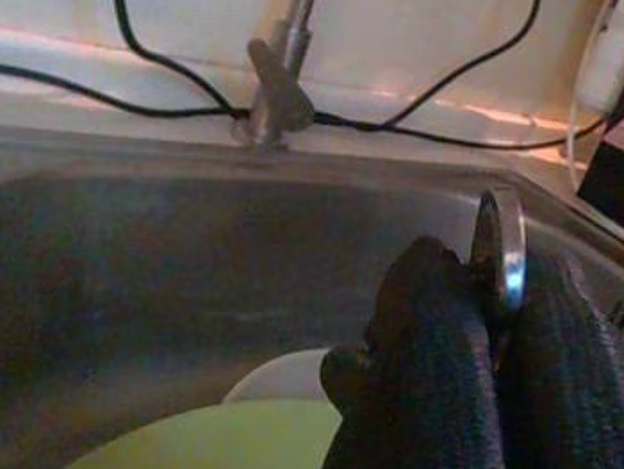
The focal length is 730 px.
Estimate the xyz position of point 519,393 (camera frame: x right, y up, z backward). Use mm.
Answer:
(20, -15, -68)

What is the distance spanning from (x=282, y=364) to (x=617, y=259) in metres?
0.297

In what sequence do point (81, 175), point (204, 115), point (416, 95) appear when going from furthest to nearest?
point (416, 95) → point (204, 115) → point (81, 175)

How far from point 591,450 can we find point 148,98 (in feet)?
1.648

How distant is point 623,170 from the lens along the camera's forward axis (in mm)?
632

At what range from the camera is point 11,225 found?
408mm

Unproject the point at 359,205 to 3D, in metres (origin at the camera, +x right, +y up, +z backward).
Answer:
(0.037, 0.022, -0.569)

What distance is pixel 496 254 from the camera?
0.258 feet

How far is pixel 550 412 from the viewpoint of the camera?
0.205ft

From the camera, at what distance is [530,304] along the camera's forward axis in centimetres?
7.6

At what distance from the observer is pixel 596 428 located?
0.195 ft

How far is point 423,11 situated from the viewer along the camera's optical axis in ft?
2.102

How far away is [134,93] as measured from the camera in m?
0.522

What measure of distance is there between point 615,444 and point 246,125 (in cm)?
50.5

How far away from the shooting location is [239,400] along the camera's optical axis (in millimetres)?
468

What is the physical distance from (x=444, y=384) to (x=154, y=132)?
471mm

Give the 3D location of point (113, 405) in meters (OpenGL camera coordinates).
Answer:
(-0.127, -0.111, -0.491)

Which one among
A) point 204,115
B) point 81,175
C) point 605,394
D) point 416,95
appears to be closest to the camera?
point 605,394

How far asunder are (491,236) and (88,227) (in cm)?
40.1

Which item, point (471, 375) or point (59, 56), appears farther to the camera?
point (59, 56)

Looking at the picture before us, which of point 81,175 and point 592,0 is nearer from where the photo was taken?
point 81,175

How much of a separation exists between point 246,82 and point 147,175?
5.53 inches

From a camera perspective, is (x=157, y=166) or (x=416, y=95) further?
(x=416, y=95)
